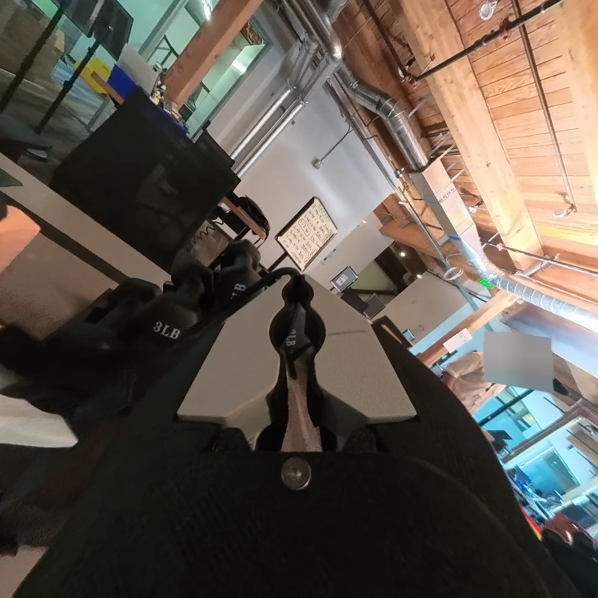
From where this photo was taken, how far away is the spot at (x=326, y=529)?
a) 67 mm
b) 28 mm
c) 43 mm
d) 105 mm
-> c) 43 mm
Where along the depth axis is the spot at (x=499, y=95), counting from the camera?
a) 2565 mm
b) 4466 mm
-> a) 2565 mm
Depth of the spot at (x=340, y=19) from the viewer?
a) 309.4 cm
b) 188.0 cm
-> a) 309.4 cm
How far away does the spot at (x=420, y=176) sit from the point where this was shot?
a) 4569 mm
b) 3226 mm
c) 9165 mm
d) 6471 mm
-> b) 3226 mm
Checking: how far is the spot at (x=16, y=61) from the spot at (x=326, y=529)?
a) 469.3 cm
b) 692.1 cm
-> a) 469.3 cm
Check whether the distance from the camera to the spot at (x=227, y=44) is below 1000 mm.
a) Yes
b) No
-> b) No
